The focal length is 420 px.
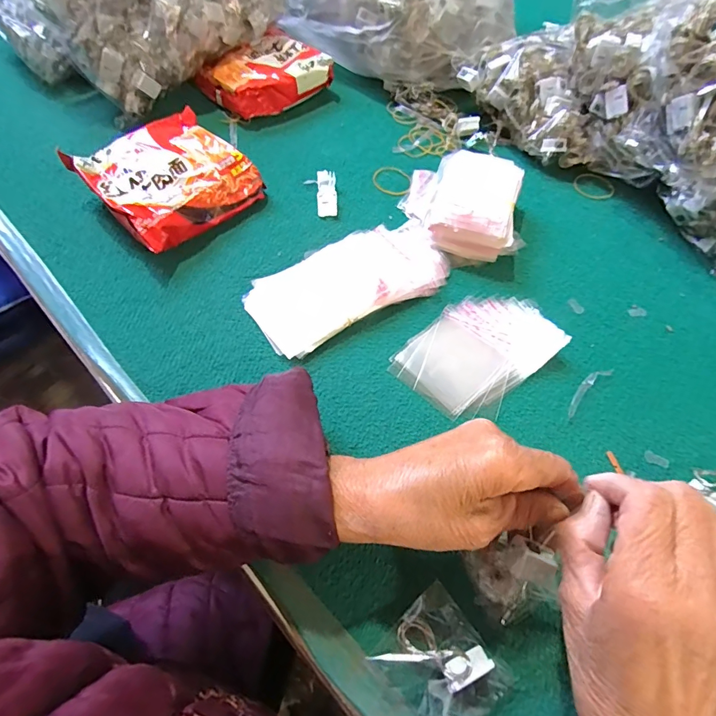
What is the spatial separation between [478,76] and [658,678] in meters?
0.56

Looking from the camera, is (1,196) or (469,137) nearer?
(1,196)

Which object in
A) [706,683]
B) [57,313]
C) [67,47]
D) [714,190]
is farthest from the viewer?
[67,47]

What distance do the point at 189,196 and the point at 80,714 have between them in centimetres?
37.7

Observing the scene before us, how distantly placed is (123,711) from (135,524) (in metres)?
0.10

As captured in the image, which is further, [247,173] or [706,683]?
[247,173]

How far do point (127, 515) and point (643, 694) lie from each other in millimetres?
257

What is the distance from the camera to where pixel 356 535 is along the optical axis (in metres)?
0.22

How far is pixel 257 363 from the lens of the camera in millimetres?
348

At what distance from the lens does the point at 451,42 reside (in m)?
0.52

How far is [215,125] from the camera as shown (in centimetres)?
49.6

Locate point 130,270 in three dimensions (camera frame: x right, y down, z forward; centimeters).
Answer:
(-20.8, -8.0, 38.4)

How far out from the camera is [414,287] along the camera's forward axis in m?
0.38

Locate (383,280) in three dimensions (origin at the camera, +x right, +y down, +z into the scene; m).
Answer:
(0.023, -0.069, 0.375)

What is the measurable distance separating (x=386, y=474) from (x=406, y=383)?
130 millimetres

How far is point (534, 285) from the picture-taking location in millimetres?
404

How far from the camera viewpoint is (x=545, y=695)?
0.25 meters

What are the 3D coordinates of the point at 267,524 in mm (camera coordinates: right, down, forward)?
(-47, 86, 216)

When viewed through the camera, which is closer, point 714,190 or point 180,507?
point 180,507

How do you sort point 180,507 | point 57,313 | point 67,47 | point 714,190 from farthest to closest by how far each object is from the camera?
point 67,47
point 714,190
point 57,313
point 180,507

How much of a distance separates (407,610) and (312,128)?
0.51 m

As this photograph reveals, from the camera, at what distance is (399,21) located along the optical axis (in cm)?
48.8

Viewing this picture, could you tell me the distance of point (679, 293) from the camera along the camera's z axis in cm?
41.0
